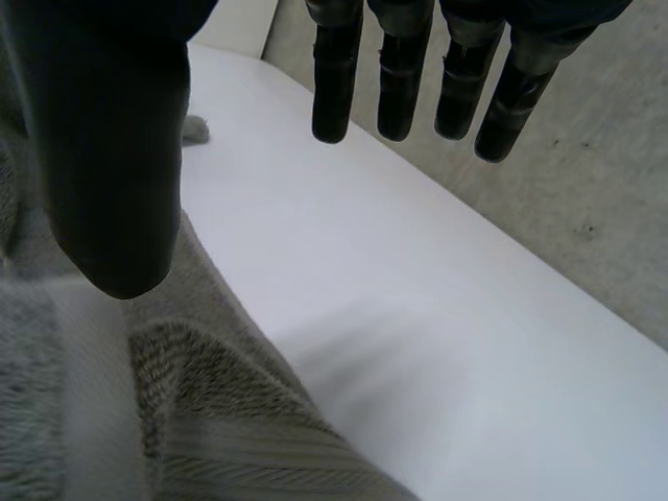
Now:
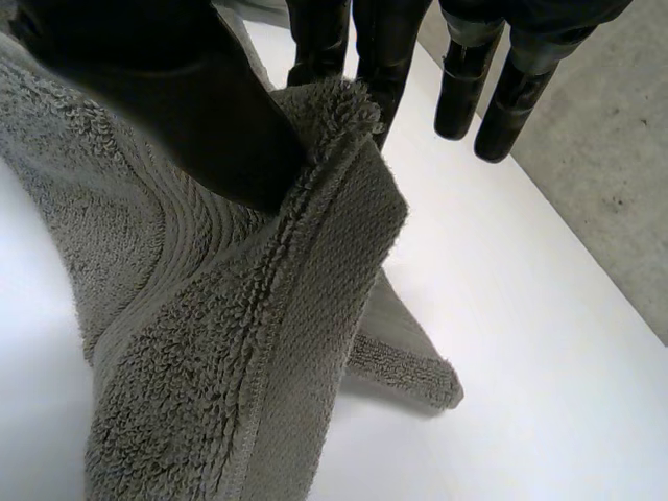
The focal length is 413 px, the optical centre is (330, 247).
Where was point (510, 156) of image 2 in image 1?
[468, 206]
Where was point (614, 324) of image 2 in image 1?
[632, 363]
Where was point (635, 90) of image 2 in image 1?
[566, 118]
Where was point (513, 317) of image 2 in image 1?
[520, 396]
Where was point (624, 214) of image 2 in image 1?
[599, 239]
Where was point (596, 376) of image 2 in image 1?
[637, 439]
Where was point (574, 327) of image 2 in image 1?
[591, 383]
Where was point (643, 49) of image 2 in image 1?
[560, 80]
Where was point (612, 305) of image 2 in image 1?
[622, 340]
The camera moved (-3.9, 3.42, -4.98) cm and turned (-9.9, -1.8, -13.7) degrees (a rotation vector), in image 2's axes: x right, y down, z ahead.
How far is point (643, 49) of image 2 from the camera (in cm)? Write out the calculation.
Match in image 1: (560, 80)
Lens distortion: small
Without the rotation = (560, 80) rotated by (9.9, 1.8, 13.7) degrees = (642, 56)
Disparity in y = 56 − 49 = 7 px, too small to triangulate
Estimated depth ≈ 57.9 cm
